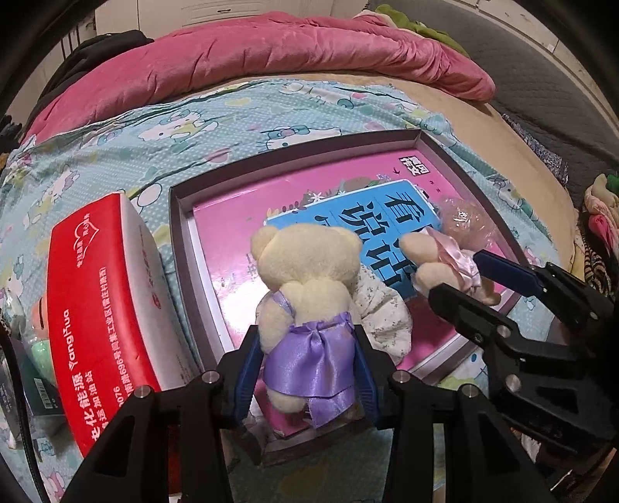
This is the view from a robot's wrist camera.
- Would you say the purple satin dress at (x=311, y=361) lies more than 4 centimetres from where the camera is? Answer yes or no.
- Yes
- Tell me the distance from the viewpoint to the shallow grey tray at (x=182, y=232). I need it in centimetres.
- 17.6 centimetres
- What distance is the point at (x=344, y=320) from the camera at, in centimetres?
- 10.5 centimetres
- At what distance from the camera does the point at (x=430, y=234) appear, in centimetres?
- 14.1 centimetres
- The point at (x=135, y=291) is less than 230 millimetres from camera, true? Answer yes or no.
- Yes
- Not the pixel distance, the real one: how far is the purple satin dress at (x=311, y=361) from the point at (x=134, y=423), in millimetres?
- 74 millimetres
